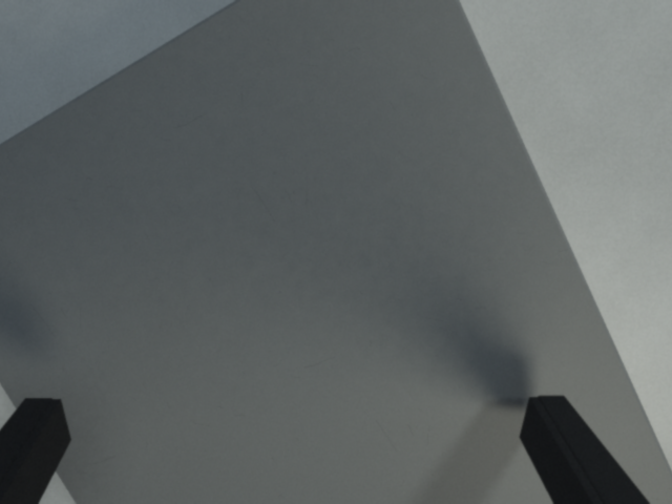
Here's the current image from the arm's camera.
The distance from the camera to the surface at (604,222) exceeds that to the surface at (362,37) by 4 cm.
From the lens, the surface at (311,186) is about 10 cm away.
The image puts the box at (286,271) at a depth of 11 cm.
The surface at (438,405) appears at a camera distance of 11 cm.
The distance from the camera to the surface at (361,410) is 11 cm.
